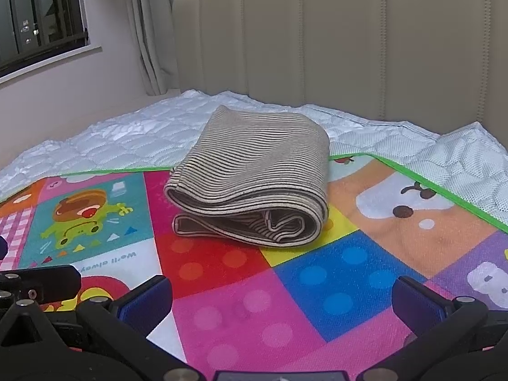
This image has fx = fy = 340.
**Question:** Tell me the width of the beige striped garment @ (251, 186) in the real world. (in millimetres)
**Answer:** 148mm

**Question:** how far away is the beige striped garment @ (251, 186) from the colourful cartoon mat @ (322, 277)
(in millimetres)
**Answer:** 101mm

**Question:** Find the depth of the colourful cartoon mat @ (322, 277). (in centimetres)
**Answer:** 27.8cm

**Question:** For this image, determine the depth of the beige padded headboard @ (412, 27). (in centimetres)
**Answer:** 47.4cm

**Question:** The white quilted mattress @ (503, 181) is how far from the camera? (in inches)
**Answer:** 13.9in

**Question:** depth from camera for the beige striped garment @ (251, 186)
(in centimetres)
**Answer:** 30.5cm

